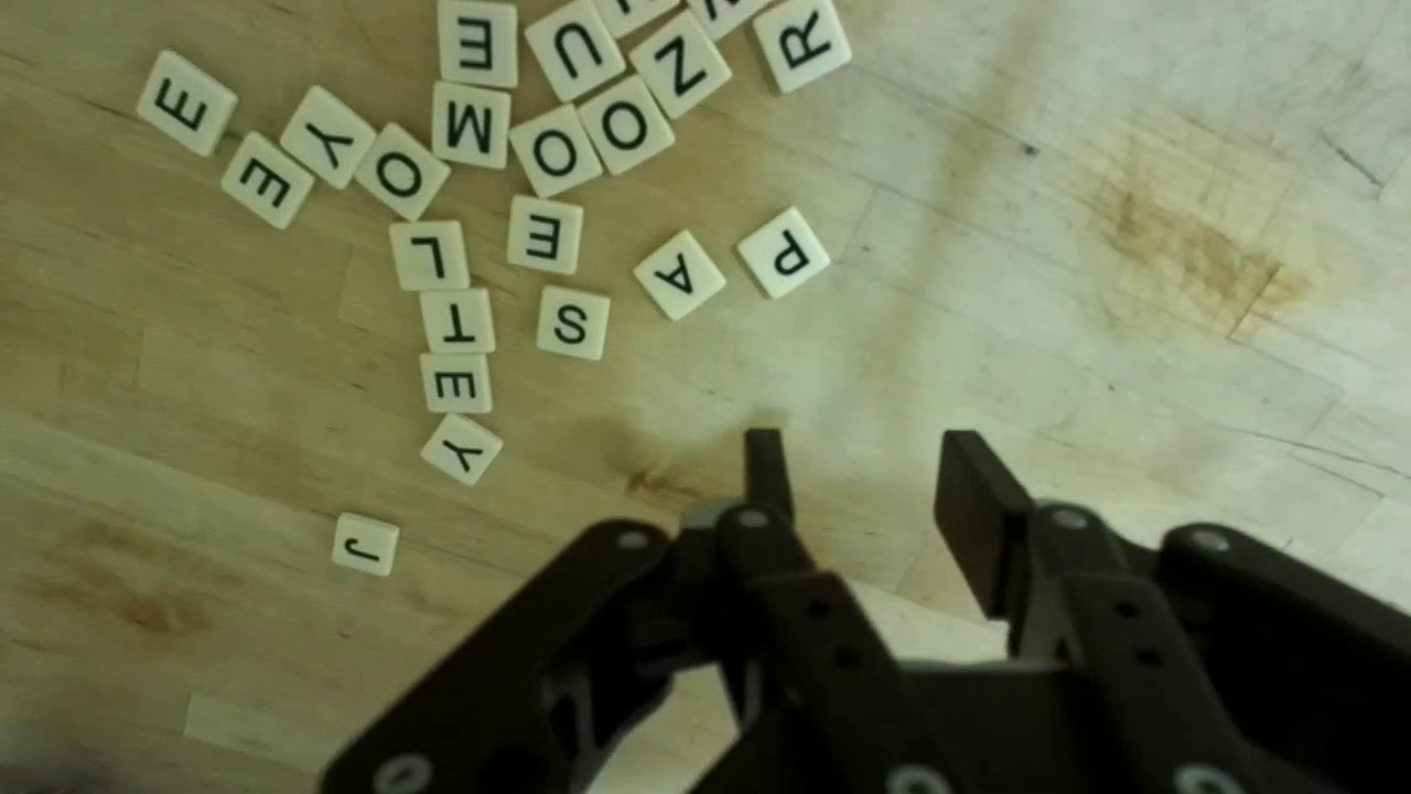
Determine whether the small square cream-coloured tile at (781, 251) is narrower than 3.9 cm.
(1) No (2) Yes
2
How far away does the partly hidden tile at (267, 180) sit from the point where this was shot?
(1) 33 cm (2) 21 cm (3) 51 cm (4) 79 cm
2
